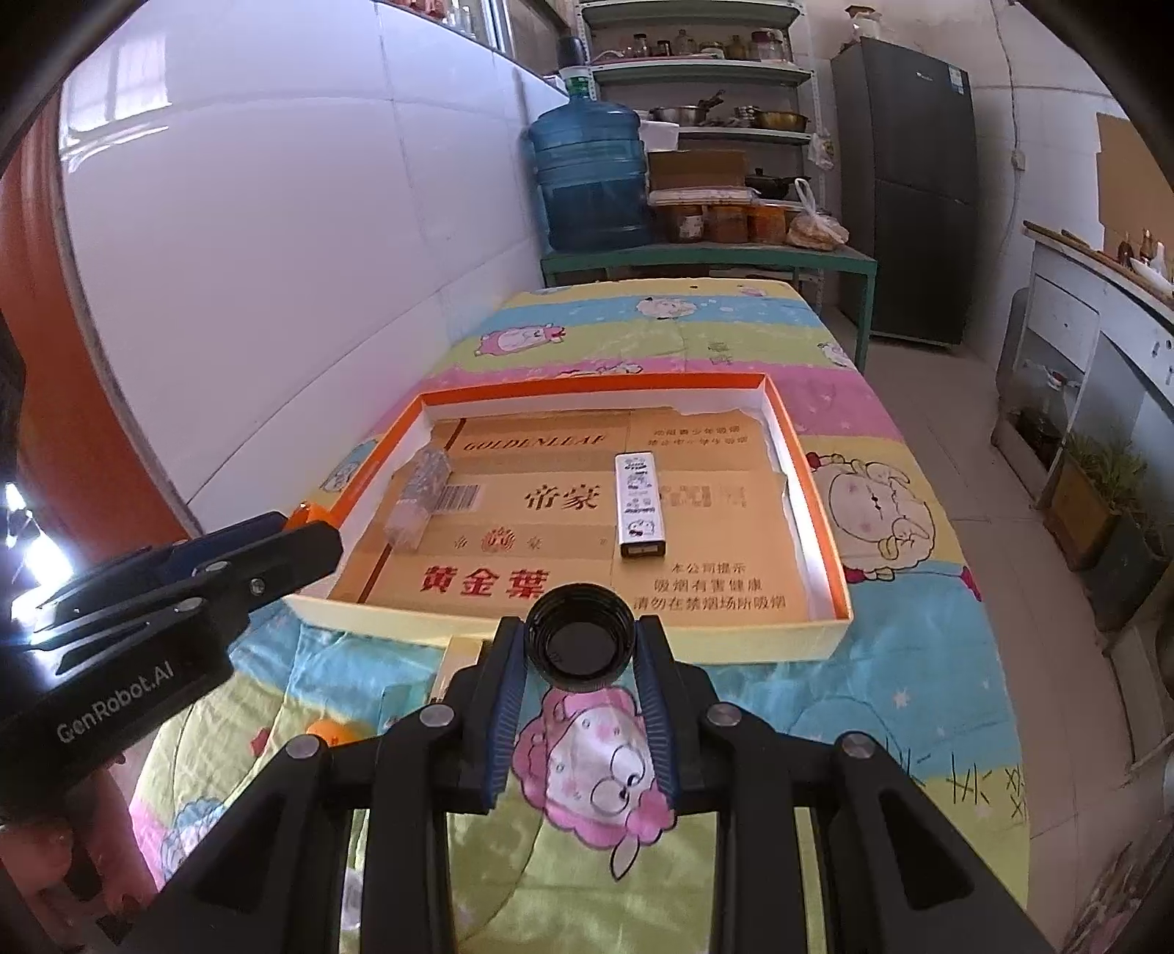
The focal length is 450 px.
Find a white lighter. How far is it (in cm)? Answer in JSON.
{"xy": [639, 508], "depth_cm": 25.5}
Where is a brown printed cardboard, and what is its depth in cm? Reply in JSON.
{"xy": [558, 528], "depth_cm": 27.0}
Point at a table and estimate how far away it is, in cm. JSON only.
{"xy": [918, 647], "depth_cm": 17.3}
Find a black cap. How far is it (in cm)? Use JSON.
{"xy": [581, 638], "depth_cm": 12.2}
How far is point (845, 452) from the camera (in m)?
0.29
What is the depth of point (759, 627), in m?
0.17
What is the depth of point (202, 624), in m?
0.07
